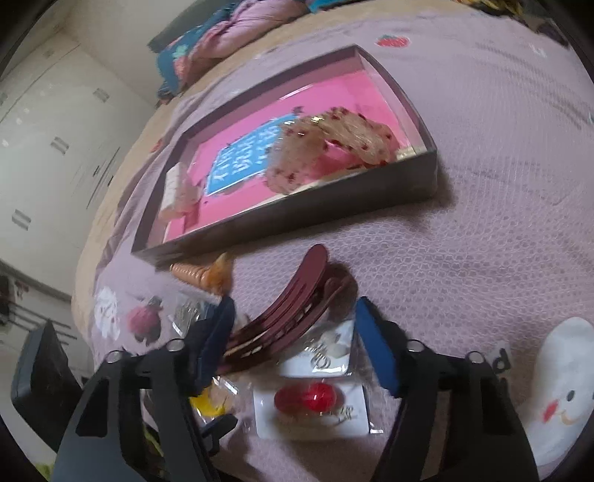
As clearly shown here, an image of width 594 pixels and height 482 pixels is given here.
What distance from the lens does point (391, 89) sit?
14.6 centimetres

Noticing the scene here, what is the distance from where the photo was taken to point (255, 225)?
15.8 cm

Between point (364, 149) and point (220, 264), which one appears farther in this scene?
point (220, 264)

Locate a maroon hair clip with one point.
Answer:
[293,315]

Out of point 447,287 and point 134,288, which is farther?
point 134,288

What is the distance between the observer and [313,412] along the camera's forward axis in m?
0.098

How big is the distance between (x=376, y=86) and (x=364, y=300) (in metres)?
0.224

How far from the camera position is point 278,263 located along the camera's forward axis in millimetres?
159

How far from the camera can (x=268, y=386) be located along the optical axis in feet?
0.392

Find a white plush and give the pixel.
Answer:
[561,393]

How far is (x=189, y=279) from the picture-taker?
188mm

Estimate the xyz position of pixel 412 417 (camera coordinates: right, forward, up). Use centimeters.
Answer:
(3.2, 4.3, -4.8)

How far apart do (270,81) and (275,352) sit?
317mm

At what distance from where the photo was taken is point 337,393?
10.3cm

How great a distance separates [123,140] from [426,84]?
2.756 meters

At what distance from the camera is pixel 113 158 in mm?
1696

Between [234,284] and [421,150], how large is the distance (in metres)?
0.165

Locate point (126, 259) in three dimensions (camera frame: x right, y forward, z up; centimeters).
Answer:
(-29.7, 32.3, -2.8)

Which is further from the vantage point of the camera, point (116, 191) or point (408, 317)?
point (116, 191)
